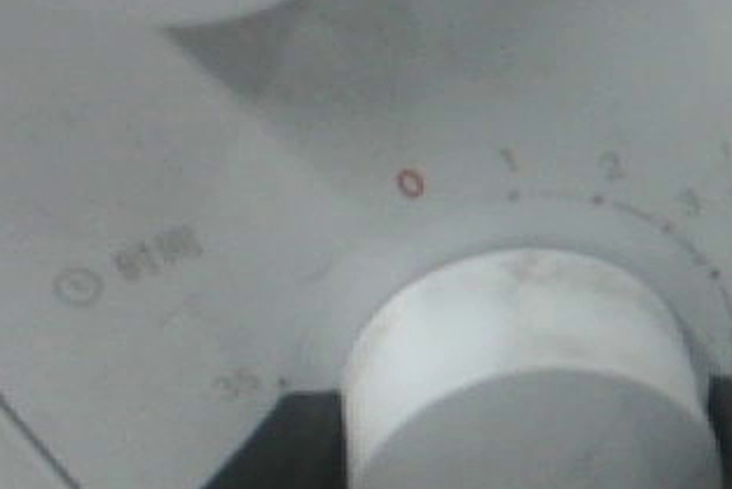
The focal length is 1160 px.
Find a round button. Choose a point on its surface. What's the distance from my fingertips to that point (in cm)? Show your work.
Where the fingertips would meet: pixel (520, 472), depth ≈ 12.0 cm
Round button: pixel (532, 448), depth ≈ 10.6 cm
Ahead = object depth - fingertip depth = 10.6 - 12.0 = -1.4 cm
Right of the fingertips ≈ 0.1 cm
Down from the fingertips ≈ -0.6 cm
Distance = √(ahead² + right² + down²) = √((-1.4)² + 0.1² + (-0.6)²) = 1.5 cm
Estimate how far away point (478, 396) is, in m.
0.103
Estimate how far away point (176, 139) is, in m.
0.105
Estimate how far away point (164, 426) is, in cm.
12.2
